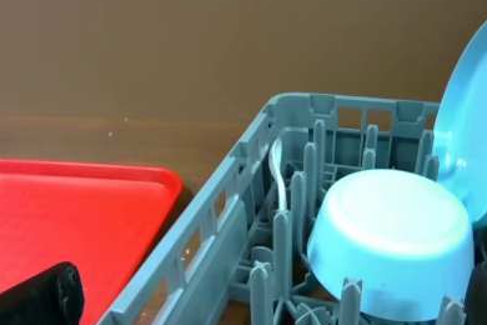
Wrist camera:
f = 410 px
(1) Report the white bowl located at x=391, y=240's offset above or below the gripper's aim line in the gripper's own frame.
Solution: 0.085 metres down
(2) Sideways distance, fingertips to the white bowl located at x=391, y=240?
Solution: 0.068 metres right
